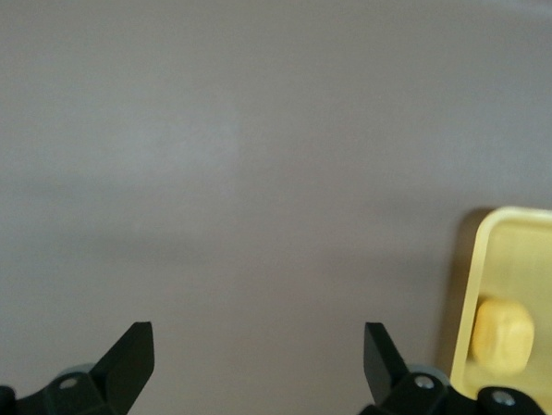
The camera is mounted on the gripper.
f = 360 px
Operator: What's the distance from my viewpoint to the potato (centimetres)? It may not be in the frame, in which case answer 'N/A'.
Robot: ~42.4cm
Operator: Give me the direct distance from the spot at pixel 329,281 to the spot at pixel 513,319. (in centimetres)
Robot: ~22.7cm
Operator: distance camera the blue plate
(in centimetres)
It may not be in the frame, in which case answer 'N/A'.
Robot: N/A
